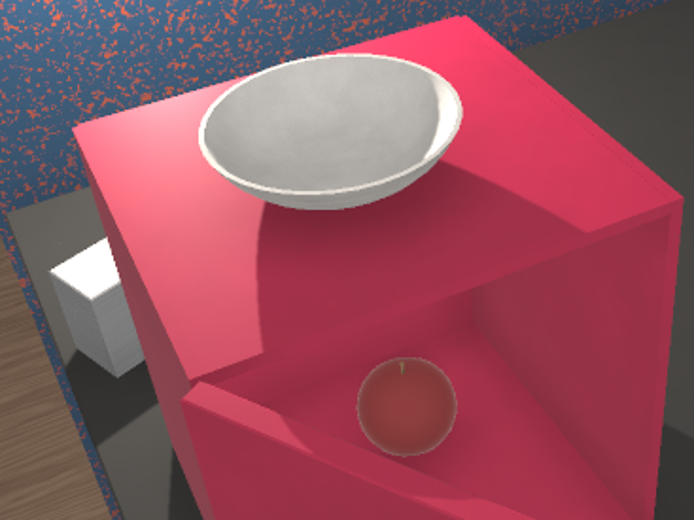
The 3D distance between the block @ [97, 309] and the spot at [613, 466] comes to 41.1 centimetres.
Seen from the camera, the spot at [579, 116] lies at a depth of 64.2 centimetres.
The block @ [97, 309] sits 88.7 centimetres from the camera.
